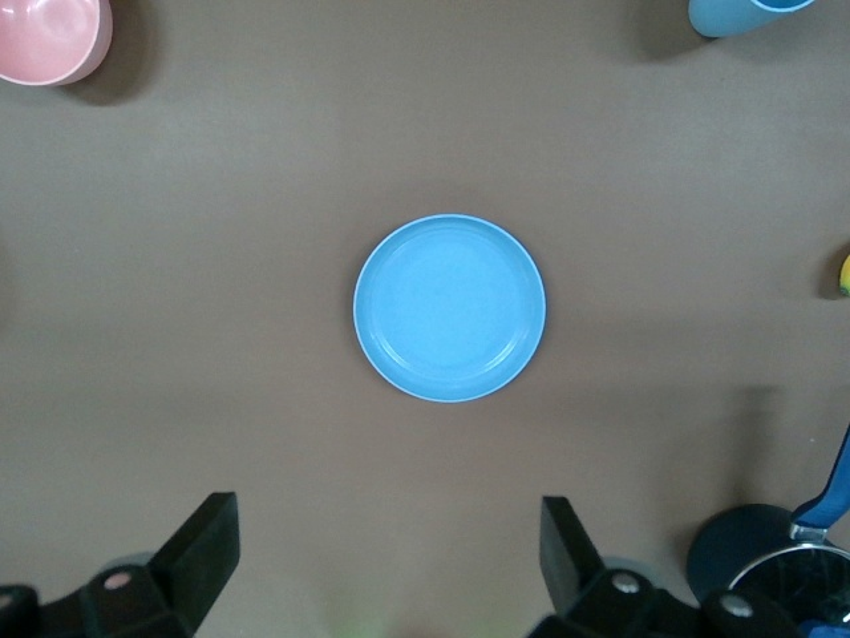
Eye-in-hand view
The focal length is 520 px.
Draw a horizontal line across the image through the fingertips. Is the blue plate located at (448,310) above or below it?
above
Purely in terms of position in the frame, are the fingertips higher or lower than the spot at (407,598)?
higher
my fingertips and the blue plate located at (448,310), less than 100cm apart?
yes
